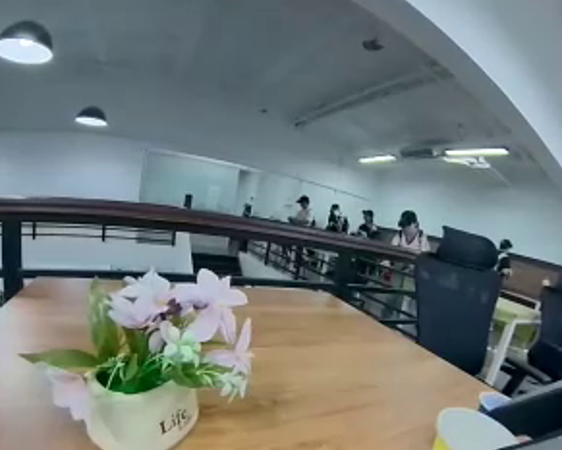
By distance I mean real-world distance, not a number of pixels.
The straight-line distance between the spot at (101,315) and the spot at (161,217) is 76 centimetres.
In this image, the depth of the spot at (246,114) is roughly 602 centimetres.
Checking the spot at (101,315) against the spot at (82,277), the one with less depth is the spot at (101,315).
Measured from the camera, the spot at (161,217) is 100 centimetres away.
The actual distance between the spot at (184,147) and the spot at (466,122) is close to 498 centimetres.
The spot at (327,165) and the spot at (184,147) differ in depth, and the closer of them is the spot at (184,147).
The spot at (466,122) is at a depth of 445 centimetres.
